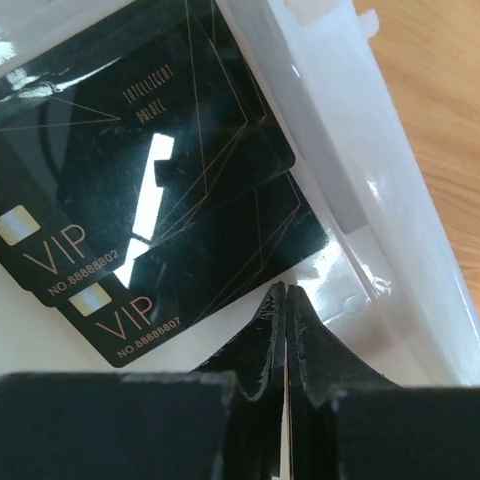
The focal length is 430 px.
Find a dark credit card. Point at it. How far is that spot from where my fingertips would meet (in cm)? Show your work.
Where the fingertips would meet: pixel (286, 295), depth: about 14.9 cm
Dark credit card: pixel (107, 145), depth: about 12.7 cm
Forward = object depth - fingertip depth = 12.7 - 14.9 = -2.2 cm
Right of the fingertips: about -5.3 cm
Down from the fingertips: about -4.7 cm
Straight-line distance = sqrt(forward^2 + right^2 + down^2) = sqrt((-2.2)^2 + (-5.3)^2 + (-4.7)^2) = 7.4 cm
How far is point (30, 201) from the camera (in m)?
0.13
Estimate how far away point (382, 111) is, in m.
0.14
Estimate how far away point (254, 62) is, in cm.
12.9
